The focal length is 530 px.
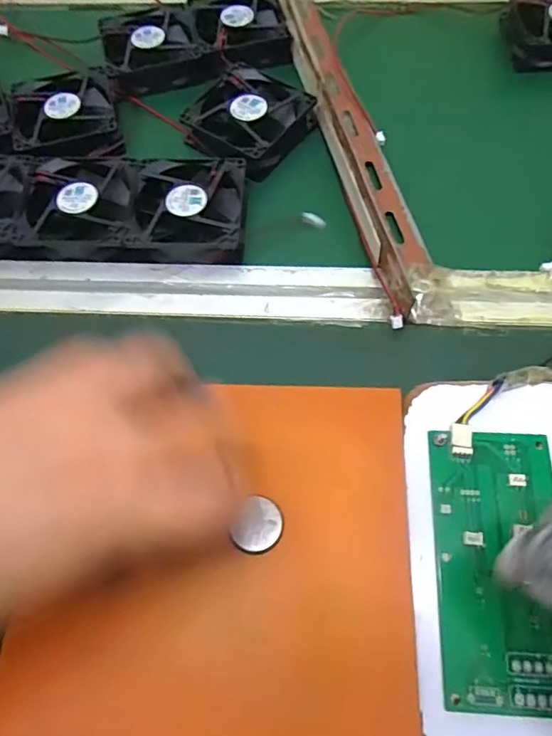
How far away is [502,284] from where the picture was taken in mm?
361

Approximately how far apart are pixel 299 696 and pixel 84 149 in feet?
1.364

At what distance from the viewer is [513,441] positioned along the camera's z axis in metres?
0.296

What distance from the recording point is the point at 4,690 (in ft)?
0.817

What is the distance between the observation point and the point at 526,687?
248 millimetres

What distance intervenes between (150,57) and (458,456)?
409 millimetres

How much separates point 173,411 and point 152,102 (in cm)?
34.6

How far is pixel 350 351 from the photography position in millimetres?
353

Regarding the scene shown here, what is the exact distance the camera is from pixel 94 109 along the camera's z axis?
1.432 feet

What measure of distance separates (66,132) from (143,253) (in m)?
0.141

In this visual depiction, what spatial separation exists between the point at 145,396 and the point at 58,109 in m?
0.330

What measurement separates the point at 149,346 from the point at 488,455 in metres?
0.195

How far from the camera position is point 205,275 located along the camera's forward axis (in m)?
0.371

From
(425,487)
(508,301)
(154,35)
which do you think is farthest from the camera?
(154,35)

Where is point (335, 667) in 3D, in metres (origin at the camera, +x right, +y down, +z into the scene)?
(0.029, 0.145, 0.257)

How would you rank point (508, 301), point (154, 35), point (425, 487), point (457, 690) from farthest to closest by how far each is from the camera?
point (154, 35), point (508, 301), point (425, 487), point (457, 690)

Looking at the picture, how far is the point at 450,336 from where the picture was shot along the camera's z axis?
349mm

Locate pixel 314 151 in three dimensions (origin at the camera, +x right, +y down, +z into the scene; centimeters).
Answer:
(3.1, -17.5, 42.9)

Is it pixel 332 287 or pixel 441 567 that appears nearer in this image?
pixel 441 567

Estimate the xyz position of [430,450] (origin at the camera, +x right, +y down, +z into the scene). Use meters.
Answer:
(0.086, 0.046, 0.297)

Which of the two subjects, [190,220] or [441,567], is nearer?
[441,567]

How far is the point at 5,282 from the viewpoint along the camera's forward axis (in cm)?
37.8

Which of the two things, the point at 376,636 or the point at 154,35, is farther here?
the point at 154,35
